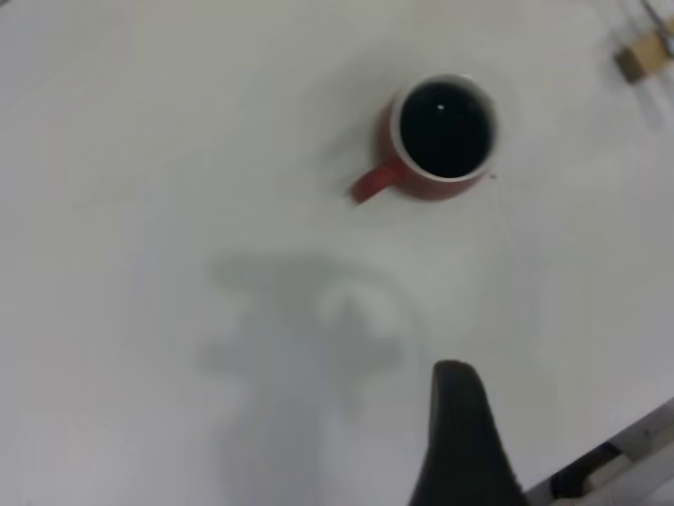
How far is the cup seen at <421, 180> from me, looking through this camera, in cm? Around 47.7 cm.
In this photo, does point <239, 485> lie less than 90 cm from the point the shot was taken from? Answer yes or no. Yes.
Quick one: depth of point <618, 44>, in cm? Around 57.0 cm.
Tell me how far into the scene point <456, 249> sits, measured from the camera. (in cm) Around 56.0 cm.
How far off is point <66, 247> from whoever took this picture, in cm? Around 54.7 cm.
